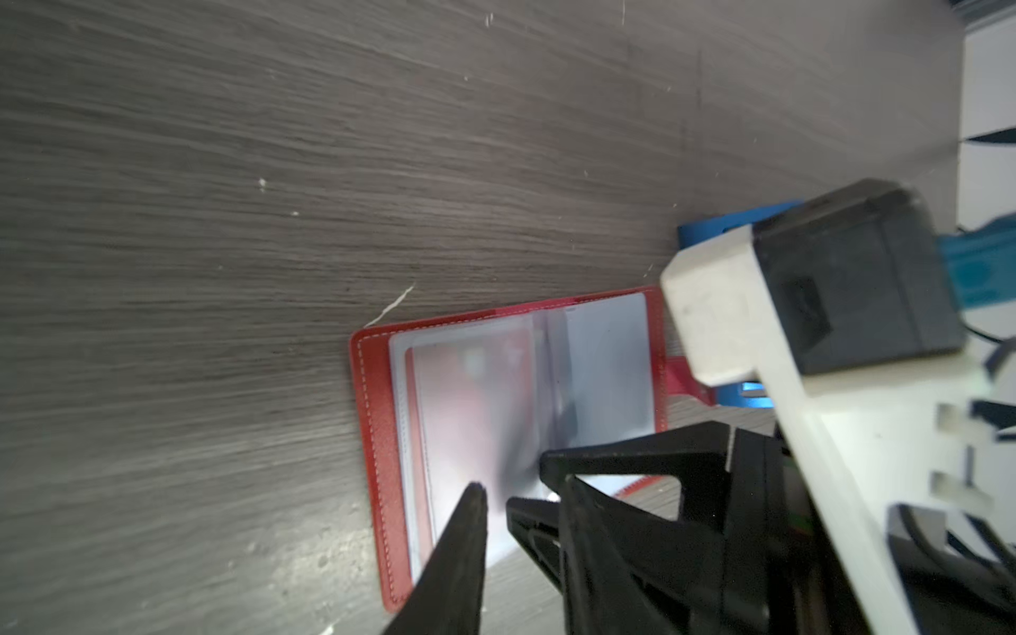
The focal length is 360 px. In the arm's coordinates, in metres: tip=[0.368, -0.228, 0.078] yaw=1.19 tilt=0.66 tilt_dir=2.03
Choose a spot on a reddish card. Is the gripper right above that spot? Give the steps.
Reddish card: pixel (472, 406)
Where the gripper would land: (443, 439)
Offset right in the picture: about 0.013 m
Offset up in the picture: about 0.012 m
Picture right, in the arm's axes = (cos(yaw), sin(yaw)) = (cos(1.19), sin(1.19)) = (0.372, 0.928)
Picture up, in the arm's axes = (-sin(yaw), cos(yaw)) = (-0.928, 0.372)
Move = offset right * picture right + offset up * picture up = 0.013 * (0.372, 0.928) + 0.012 * (-0.928, 0.372) = (-0.006, 0.017) m
New position = tip + move = (0.368, -0.228) + (-0.006, 0.017) = (0.362, -0.211) m
Distance to move = sqrt((-0.006)^2 + 0.017^2) = 0.018 m
Lined up (within 0.02 m)? 0.018 < 0.02, so yes
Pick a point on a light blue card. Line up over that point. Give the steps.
Light blue card: pixel (604, 363)
Where the gripper would land: (443, 439)
Offset right in the picture: about 0.086 m
Offset up in the picture: about 0.024 m
Picture right, in the arm's axes = (cos(yaw), sin(yaw)) = (cos(1.19), sin(1.19)) = (0.372, 0.928)
Picture up, in the arm's axes = (-sin(yaw), cos(yaw)) = (-0.928, 0.372)
Move = offset right * picture right + offset up * picture up = 0.086 * (0.372, 0.928) + 0.024 * (-0.928, 0.372) = (0.010, 0.089) m
New position = tip + move = (0.368, -0.228) + (0.010, 0.089) = (0.378, -0.139) m
Distance to move = sqrt(0.010^2 + 0.089^2) = 0.090 m
Lined up to begin with (within 0.02 m)? 0.090 >= 0.02, so no
